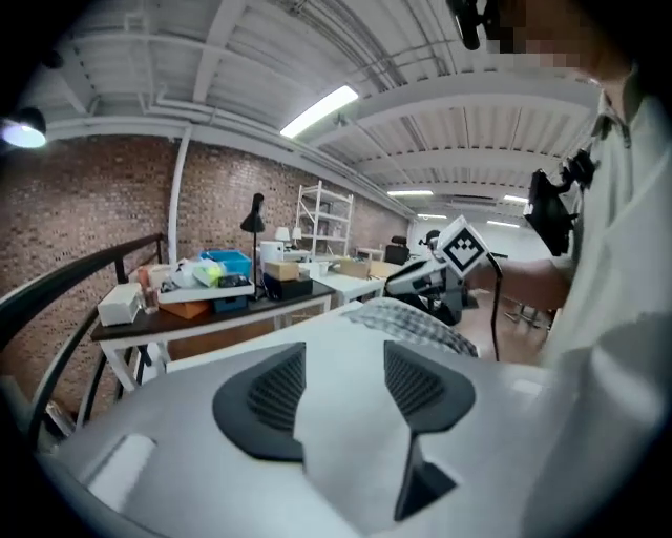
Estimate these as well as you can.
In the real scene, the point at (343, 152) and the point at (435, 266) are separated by 3.8 metres, point to point.
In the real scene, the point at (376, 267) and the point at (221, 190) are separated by 2.6 metres, point to point.
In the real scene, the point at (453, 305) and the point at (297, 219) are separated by 3.1 metres, point to point.
